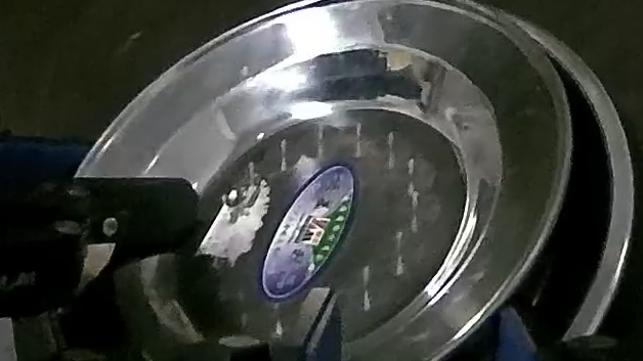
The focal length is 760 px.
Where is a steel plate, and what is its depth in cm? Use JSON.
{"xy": [375, 147], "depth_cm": 21.7}
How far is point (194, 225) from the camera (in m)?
0.215
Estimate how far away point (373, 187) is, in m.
0.207
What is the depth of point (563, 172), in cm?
17.2
